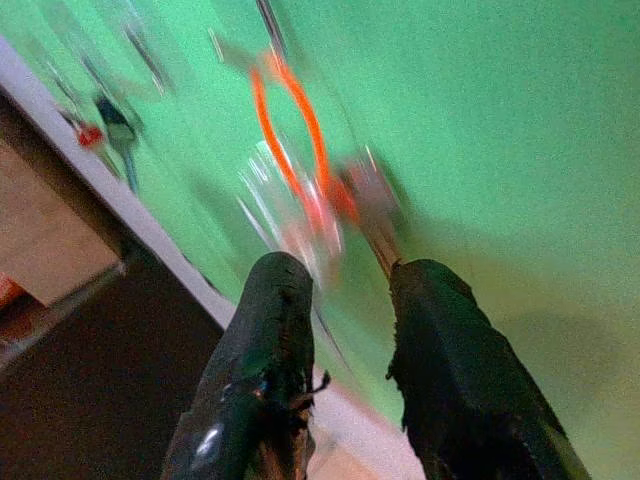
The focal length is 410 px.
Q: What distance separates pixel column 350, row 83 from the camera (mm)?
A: Roughly 104 millimeters.
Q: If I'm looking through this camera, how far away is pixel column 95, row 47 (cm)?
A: Roughly 22.2 centimeters.
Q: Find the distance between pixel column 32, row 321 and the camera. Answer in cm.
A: Roughly 80.7 centimeters.
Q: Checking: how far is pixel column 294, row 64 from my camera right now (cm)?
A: Roughly 11.2 centimeters.
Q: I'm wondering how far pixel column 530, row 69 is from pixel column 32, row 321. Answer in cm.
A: Roughly 97.8 centimeters.
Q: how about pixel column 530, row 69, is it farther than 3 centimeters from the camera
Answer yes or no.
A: Yes.
